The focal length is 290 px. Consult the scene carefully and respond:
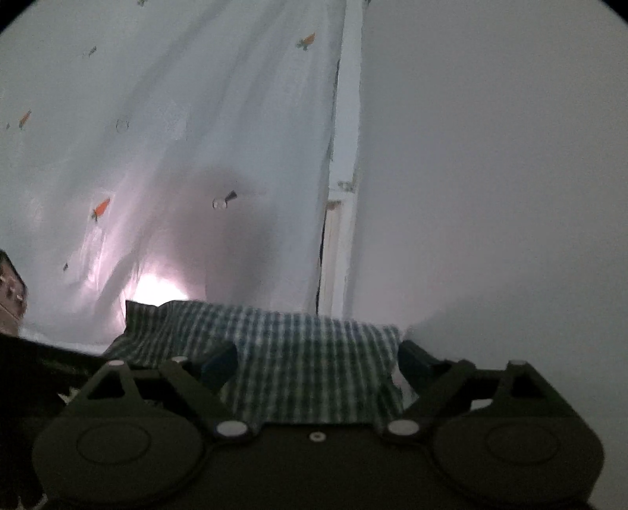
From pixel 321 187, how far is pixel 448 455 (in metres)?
0.512

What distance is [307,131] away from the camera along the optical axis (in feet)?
1.605

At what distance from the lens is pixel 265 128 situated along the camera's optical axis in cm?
48.0

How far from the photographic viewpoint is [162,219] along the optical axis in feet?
1.652

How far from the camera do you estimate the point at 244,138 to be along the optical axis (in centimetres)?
48.1

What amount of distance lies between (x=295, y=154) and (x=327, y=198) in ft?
0.333

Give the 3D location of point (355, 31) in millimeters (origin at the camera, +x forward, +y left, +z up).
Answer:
(433, -70, 483)

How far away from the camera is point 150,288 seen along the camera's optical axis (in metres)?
0.537

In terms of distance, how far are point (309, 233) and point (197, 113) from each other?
323 millimetres

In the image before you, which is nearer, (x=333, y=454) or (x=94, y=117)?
(x=333, y=454)

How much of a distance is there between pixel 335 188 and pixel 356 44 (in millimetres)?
309

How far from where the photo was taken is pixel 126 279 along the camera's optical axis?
52.4cm

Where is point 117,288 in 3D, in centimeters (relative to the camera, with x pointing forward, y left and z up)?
(52.6, 44.2, -3.3)

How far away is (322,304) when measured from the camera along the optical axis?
0.583 m

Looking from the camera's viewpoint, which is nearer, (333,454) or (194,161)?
(333,454)

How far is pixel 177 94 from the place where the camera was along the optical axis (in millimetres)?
440

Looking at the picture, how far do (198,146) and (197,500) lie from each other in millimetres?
559

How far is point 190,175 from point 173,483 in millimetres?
547

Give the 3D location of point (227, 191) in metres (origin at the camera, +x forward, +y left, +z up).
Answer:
(0.505, 0.171, 0.150)

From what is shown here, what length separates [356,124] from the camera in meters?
0.493

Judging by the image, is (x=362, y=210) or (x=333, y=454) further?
(x=362, y=210)
